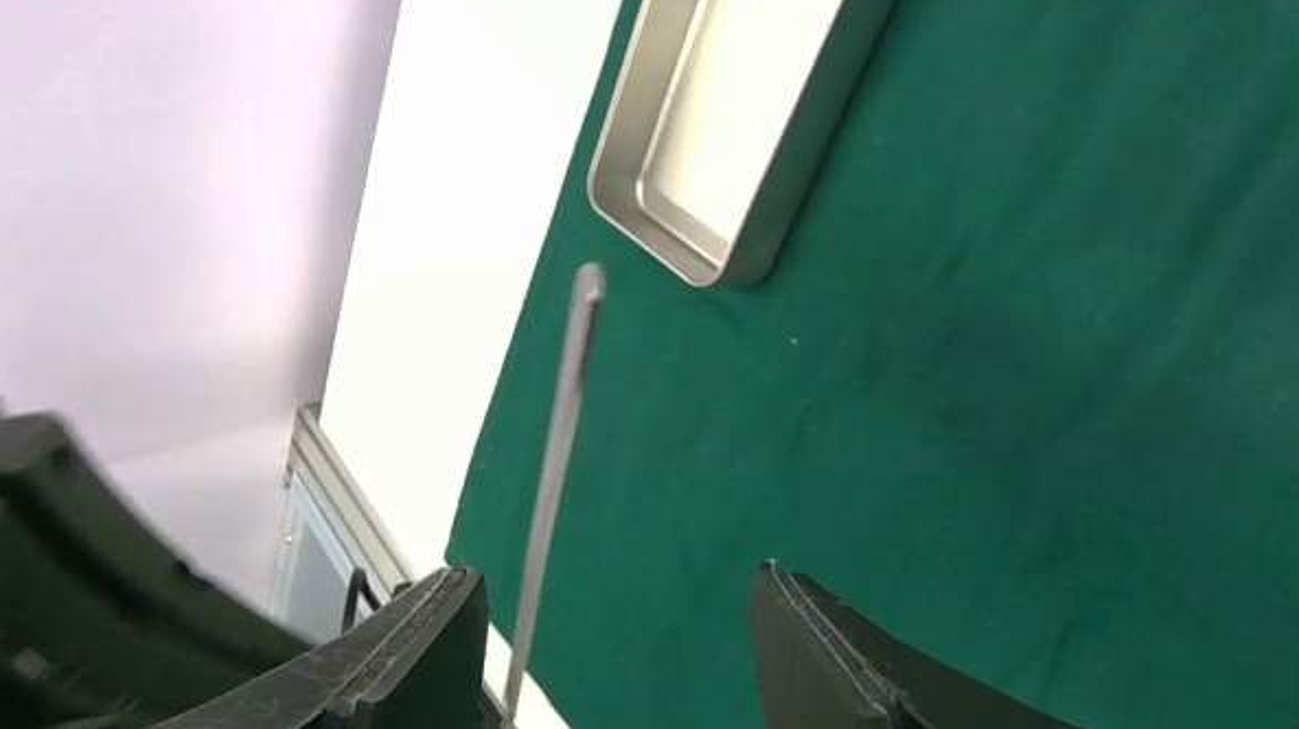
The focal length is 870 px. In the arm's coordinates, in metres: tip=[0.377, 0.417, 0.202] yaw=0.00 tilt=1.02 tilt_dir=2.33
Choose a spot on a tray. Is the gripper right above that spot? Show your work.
Tray: pixel (752, 40)
Spot straight below the gripper: (1051, 449)
Offset right in the image: about -0.125 m
Offset up in the image: about 0.145 m
Image right, in the arm's axes = (cos(yaw), sin(yaw)) = (cos(0.00), sin(0.00)) = (1.000, 0.000)
Image up, in the arm's axes = (-sin(yaw), cos(yaw)) = (0.000, 1.000)
Move = offset right * image right + offset up * image up = -0.125 * (1.000, 0.000) + 0.145 * (0.000, 1.000) = (-0.125, 0.145) m
New position = tip + move = (0.377, 0.417) + (-0.125, 0.145) = (0.252, 0.562) m
Length of the move = sqrt((-0.125)^2 + 0.145^2) = 0.191 m
Lined up (within 0.02 m)? 0.191 >= 0.02, so no
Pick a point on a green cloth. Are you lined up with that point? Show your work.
Green cloth: pixel (1010, 401)
Spot straight below the gripper: (1051, 449)
Offset right in the image: about -0.014 m
Offset up in the image: about 0.014 m
Image right, in the arm's axes = (cos(yaw), sin(yaw)) = (cos(0.00), sin(0.00)) = (1.000, 0.000)
Image up, in the arm's axes = (-sin(yaw), cos(yaw)) = (0.000, 1.000)
Move = offset right * image right + offset up * image up = -0.014 * (1.000, 0.000) + 0.014 * (0.000, 1.000) = (-0.014, 0.014) m
New position = tip + move = (0.377, 0.417) + (-0.014, 0.014) = (0.363, 0.431) m
Length of the move = sqrt((-0.014)^2 + 0.014^2) = 0.01980 m
Lined up (within 0.02 m)? 0.01980 < 0.02, so yes
